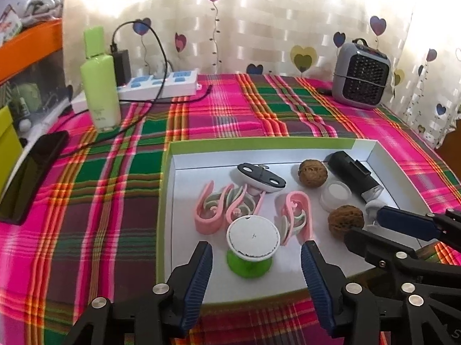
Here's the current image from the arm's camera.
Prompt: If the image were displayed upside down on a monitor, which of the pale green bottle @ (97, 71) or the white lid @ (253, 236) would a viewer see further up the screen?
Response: the white lid

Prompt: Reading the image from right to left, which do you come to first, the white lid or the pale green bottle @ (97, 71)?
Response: the white lid

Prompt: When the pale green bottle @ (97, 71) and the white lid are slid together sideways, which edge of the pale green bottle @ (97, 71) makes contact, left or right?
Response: right

